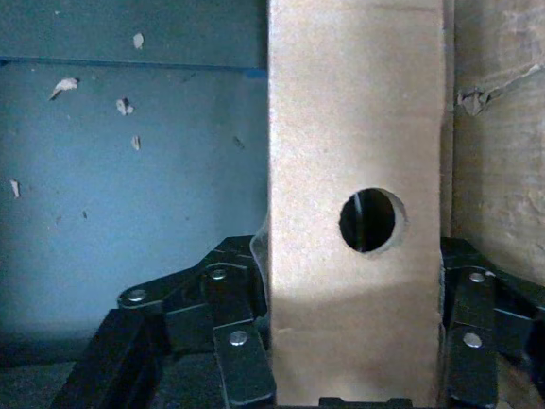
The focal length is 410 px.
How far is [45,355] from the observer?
10.88 inches

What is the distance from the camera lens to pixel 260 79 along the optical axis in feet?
0.861

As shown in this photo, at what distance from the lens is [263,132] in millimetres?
267

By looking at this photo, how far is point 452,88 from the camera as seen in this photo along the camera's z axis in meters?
0.145

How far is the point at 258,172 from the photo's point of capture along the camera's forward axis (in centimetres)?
27.1

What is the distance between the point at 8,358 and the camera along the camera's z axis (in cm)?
27.5

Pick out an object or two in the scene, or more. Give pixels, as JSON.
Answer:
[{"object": "box", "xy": [352, 123]}]
